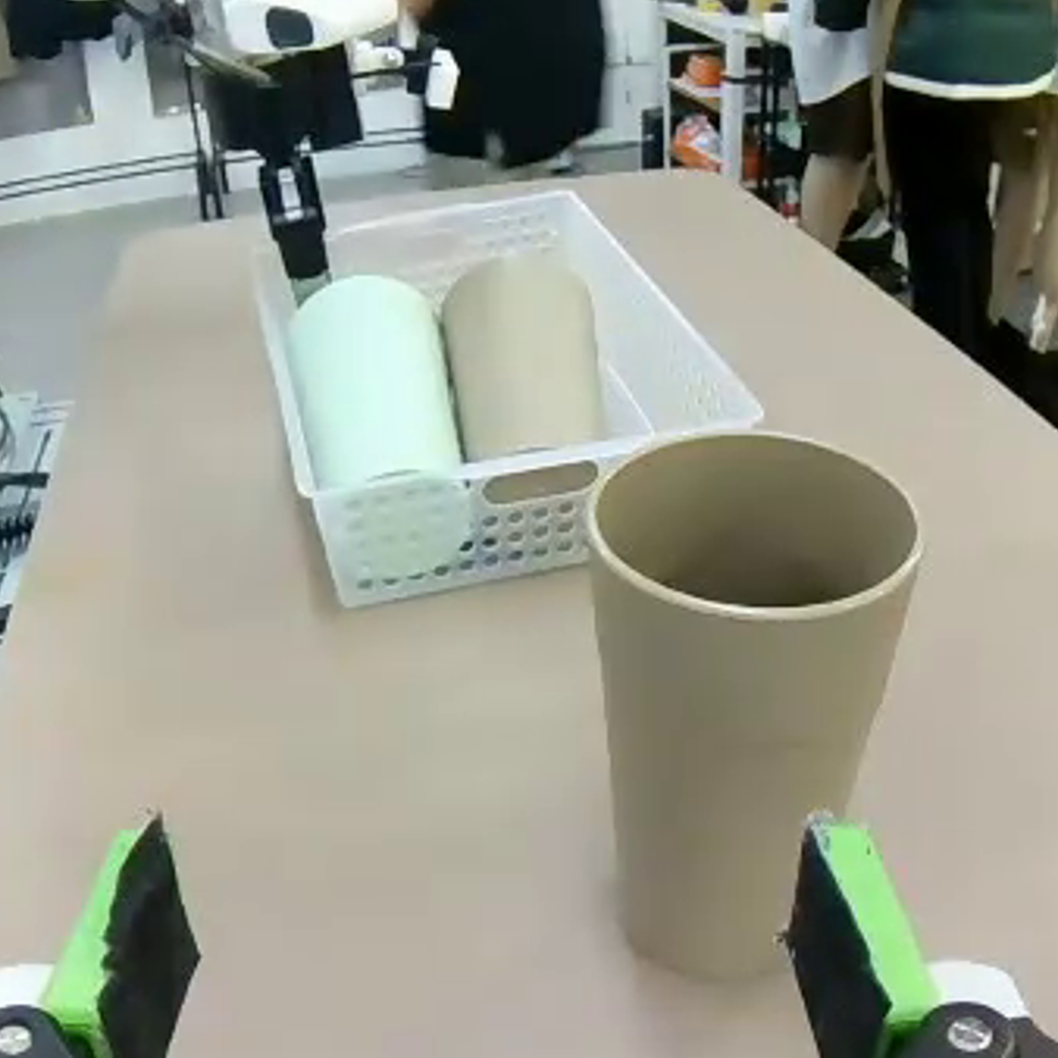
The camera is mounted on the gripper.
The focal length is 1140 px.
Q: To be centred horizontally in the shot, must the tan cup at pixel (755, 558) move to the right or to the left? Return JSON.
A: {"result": "left"}
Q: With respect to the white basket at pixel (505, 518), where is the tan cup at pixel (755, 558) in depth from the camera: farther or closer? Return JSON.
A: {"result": "closer"}
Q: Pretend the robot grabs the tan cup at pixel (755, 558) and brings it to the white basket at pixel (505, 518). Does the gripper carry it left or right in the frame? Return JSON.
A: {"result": "left"}
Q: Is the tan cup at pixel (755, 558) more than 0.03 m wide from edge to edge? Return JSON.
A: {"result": true}
